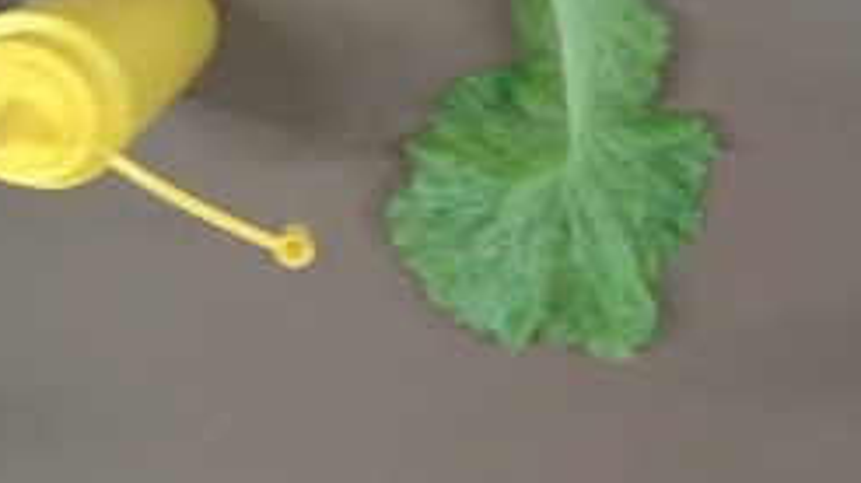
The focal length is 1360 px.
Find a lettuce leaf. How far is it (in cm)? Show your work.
Location: (561, 176)
Endpoints: (479, 330), (658, 5)
Size in pixels = sqrt((658 - 479)^2 + (330 - 5)^2) = 371 px
True size ≈ 14.1 cm
Depth = focal length * true size / size in pixels = 1360 * 14.1 / 371 = 51.7 cm
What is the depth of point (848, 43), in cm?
49.9
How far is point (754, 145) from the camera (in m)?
0.514
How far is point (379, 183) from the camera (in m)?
0.514
